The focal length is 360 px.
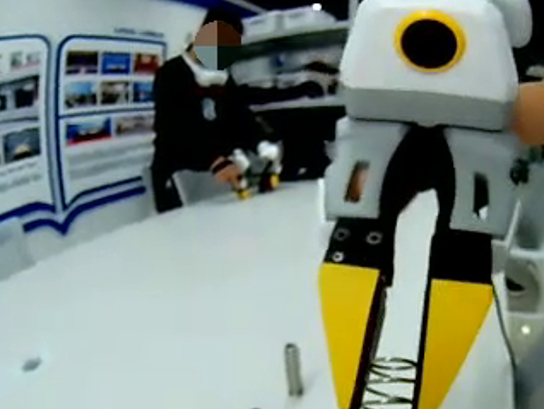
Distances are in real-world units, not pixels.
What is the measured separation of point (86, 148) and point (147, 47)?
2.956 ft

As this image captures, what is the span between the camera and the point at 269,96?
2.549m

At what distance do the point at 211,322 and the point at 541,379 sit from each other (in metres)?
0.434

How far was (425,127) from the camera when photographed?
0.154 meters

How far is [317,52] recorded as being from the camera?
296.1 cm

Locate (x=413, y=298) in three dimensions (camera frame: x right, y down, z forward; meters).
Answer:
(0.215, 0.142, 0.511)

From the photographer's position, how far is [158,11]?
254.4 cm

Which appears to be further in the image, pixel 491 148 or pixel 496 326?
pixel 496 326

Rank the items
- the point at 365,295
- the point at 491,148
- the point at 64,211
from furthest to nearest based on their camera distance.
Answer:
the point at 64,211, the point at 491,148, the point at 365,295

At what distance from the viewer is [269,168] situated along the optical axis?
5.351 feet

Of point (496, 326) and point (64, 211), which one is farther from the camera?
point (64, 211)

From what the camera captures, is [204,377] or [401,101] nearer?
[401,101]

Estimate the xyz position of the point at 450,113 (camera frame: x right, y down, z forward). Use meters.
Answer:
(0.074, -0.043, 0.142)

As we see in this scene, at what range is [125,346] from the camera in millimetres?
455

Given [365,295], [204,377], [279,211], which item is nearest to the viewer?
[365,295]

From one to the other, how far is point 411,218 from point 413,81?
974mm

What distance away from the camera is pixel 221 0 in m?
3.101

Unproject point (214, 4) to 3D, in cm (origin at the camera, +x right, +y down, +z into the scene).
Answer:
(-64.3, -189.4, 304.3)

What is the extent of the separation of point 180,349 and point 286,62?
348.7cm

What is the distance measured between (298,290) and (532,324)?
2.601 feet

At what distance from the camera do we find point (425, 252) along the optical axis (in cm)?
72.8

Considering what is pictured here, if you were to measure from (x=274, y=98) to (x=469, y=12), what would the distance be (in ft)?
8.259

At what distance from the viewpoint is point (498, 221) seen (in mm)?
112
